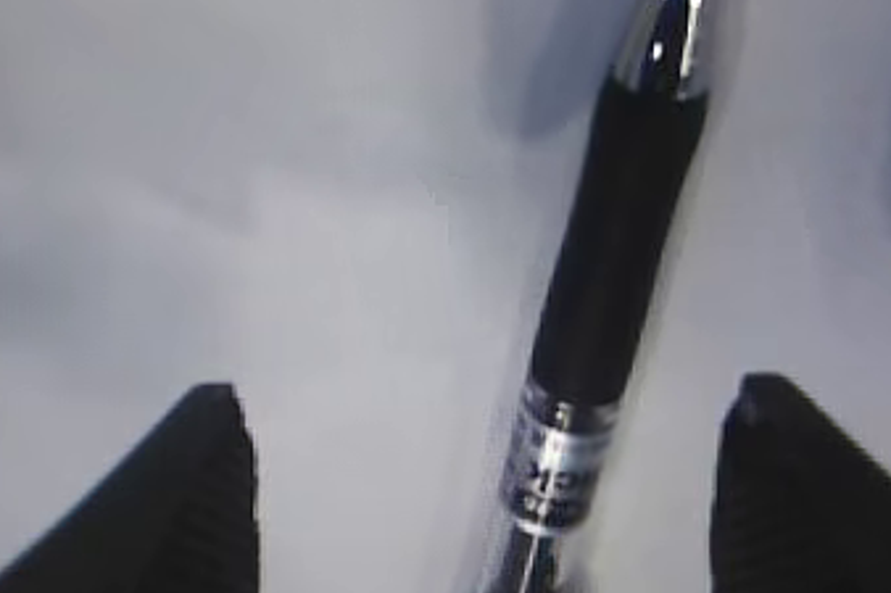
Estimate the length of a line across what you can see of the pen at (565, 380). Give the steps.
Real span ≈ 1.1 cm
Edge pixels: (528, 371), (622, 395)
Apparent span = √((622 − 528)² + (395 − 371)²) = 97 px
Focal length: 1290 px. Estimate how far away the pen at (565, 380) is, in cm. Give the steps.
Depth = focal length × real span / apparent span = 1290 × 1.1 / 97 = 14.6 cm
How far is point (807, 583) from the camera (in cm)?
9.0
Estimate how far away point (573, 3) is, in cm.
13.9
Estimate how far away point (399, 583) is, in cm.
17.8
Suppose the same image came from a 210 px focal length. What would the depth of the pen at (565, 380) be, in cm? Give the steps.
Depth = focal length × real span / apparent span = 210 × 1.1 / 97 = 2.4 cm
